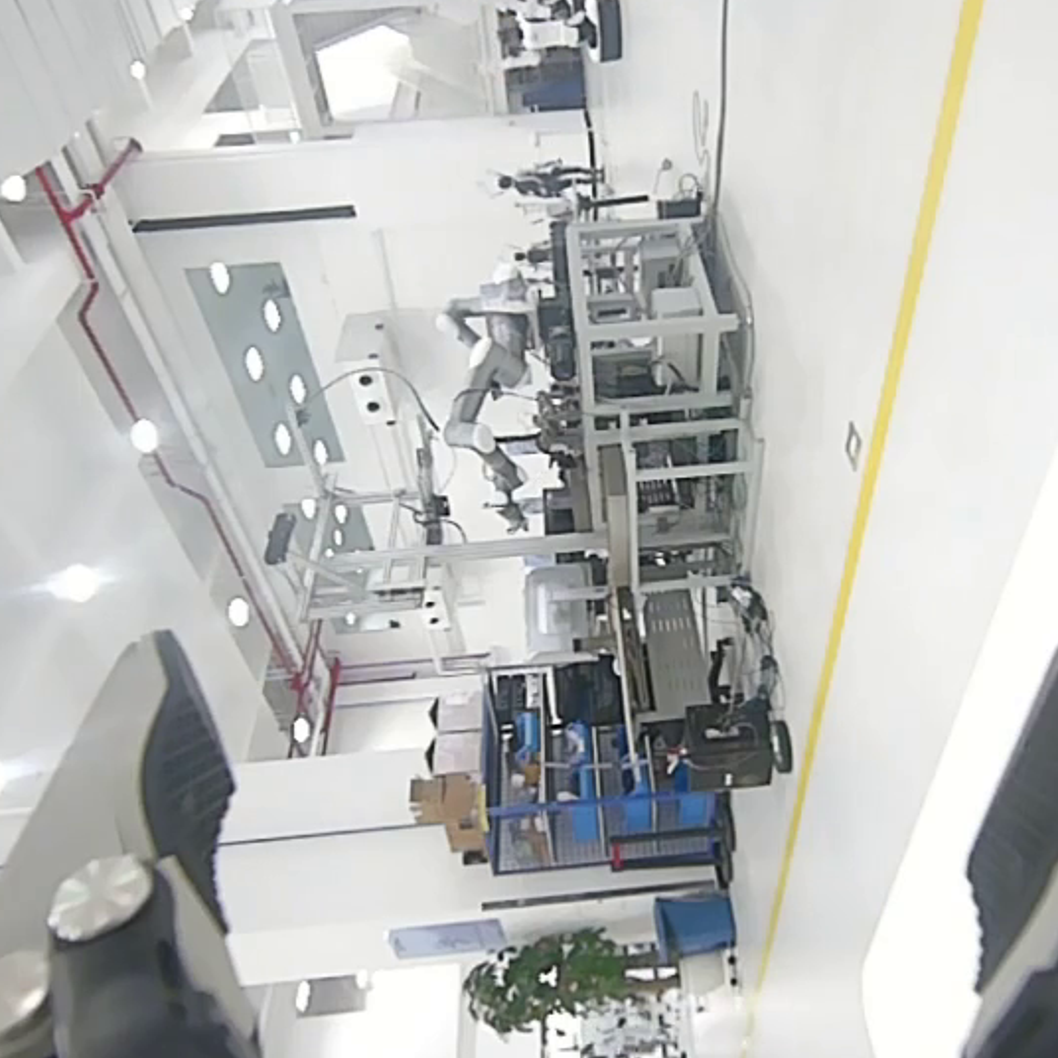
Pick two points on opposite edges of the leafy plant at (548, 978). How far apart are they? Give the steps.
Physical span ≈ 113.2 cm
Edges: (468, 1006), (625, 952)
Apparent span = √((625 - 468)² + (1006 - 952)²) = 166 px
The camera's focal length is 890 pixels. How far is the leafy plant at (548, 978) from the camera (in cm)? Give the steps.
Depth = focal length · physical span / apparent span = 890 · 113.2 / 166 = 606.9 cm
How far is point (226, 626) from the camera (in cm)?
694.8
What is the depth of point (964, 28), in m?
1.928
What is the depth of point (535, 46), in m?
5.393
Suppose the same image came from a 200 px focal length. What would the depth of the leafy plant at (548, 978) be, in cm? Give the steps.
Depth = focal length · physical span / apparent span = 200 · 113.2 / 166 = 136.4 cm
